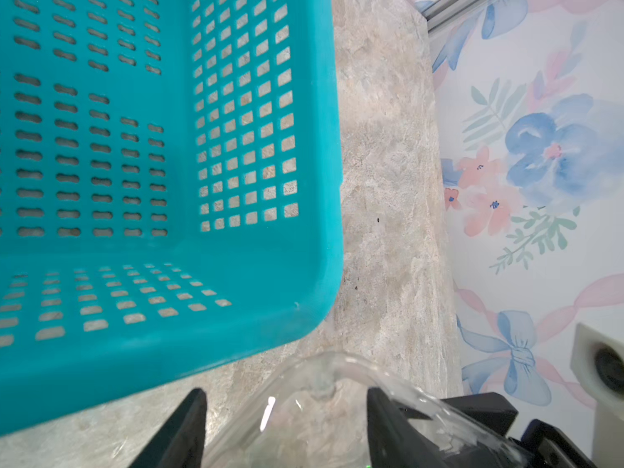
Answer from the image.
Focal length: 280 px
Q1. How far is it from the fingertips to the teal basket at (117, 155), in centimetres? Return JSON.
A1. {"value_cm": 15.6}

